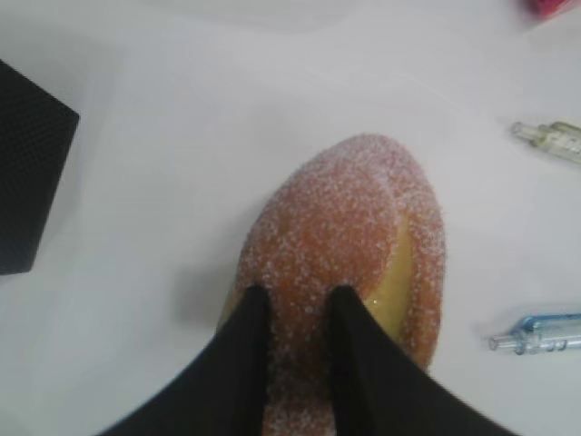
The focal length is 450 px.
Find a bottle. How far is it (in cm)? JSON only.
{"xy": [559, 138], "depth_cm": 19.1}
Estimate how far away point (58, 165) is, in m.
0.17
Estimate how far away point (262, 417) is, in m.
0.10
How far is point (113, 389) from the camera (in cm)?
17.3
